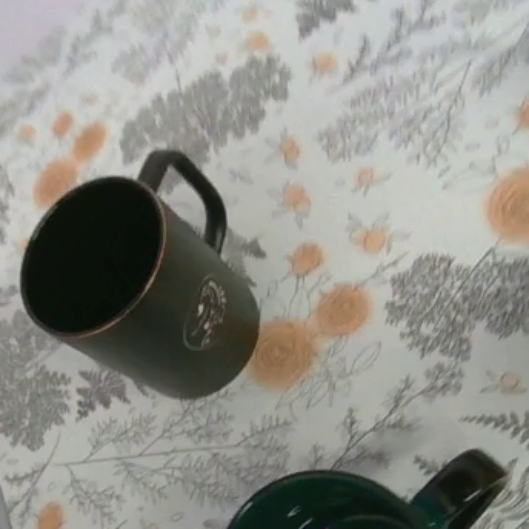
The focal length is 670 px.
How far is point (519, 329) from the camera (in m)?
0.314
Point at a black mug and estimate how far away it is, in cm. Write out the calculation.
Location: (116, 245)
Edge pixels: (90, 182), (189, 397)
Size in pixels = √((189 - 90)² + (397 - 182)²) = 237 px
True size ≈ 12.8 cm
Distance from the camera = focal length × true size / size in pixels = 670 × 12.8 / 237 = 36.2 cm
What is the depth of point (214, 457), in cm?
37.0
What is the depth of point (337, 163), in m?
0.391
